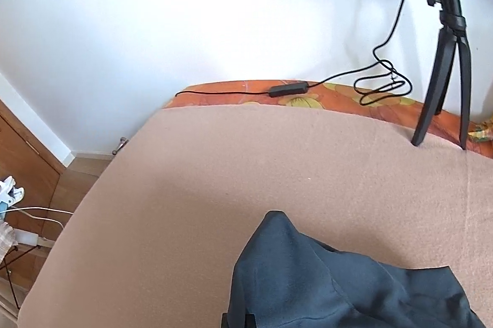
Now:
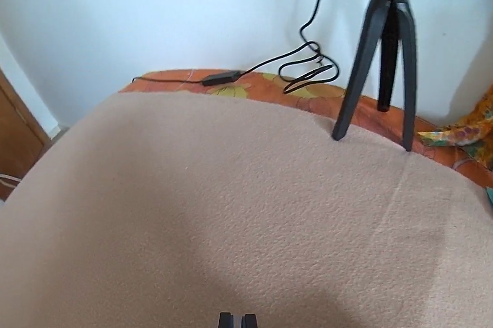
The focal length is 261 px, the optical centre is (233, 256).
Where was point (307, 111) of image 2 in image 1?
[383, 121]
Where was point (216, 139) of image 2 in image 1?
[322, 150]
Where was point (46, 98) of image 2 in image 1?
[59, 125]
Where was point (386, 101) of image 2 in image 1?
[439, 107]
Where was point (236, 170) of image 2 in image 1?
[356, 178]
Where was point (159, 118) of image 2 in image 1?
[245, 131]
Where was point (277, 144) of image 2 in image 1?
[376, 152]
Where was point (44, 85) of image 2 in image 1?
[56, 112]
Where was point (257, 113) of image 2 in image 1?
[344, 124]
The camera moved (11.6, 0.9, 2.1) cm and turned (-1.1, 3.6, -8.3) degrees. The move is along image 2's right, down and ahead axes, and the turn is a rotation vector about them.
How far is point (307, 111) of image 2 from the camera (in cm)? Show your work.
Same point in image 1: (383, 121)
Lens distortion: too large to triangulate
Estimated depth ≈ 24.4 cm
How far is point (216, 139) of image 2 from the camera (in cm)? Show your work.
Same point in image 1: (322, 150)
Lens distortion: too large to triangulate
Estimated depth ≈ 24.3 cm
